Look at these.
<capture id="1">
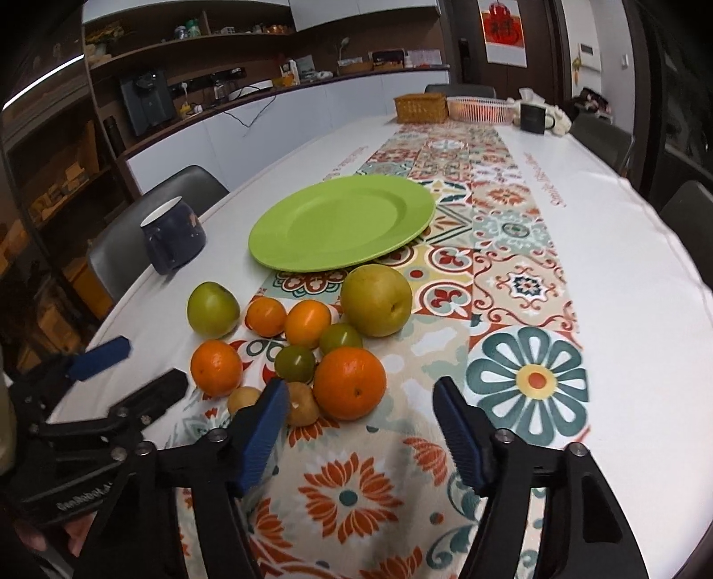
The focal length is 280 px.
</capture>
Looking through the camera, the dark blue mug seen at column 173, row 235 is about 30.2 cm away.
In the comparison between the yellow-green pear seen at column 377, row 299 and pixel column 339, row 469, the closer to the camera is pixel column 339, row 469.
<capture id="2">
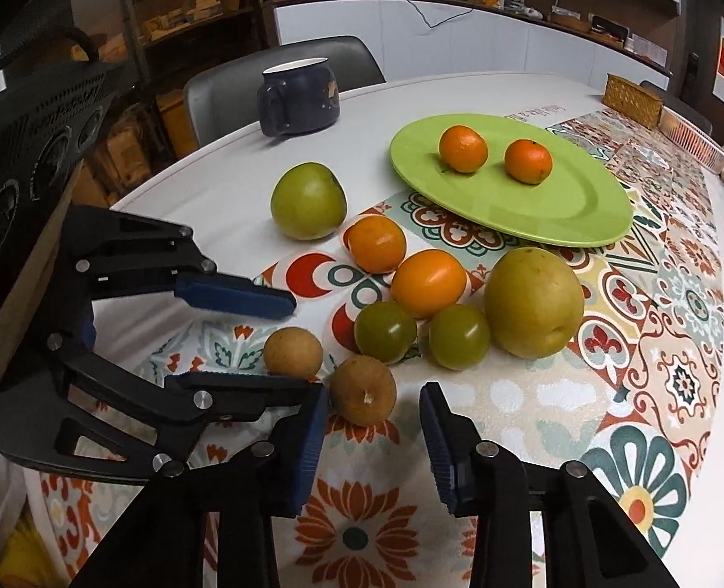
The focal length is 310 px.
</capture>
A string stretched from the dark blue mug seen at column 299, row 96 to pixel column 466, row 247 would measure 24.7 cm.
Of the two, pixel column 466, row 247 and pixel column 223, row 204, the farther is pixel column 223, row 204.
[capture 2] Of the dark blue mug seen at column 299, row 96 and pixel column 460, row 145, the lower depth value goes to pixel column 460, row 145.
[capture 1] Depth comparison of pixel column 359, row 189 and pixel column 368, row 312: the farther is pixel column 359, row 189.
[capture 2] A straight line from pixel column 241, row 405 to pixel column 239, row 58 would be 53.3 cm long.
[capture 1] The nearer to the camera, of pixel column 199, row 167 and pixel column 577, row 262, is pixel column 577, row 262.
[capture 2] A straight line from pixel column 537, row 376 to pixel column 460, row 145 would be 17.1 cm long.
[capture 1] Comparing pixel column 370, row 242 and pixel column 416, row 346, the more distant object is pixel column 370, row 242.
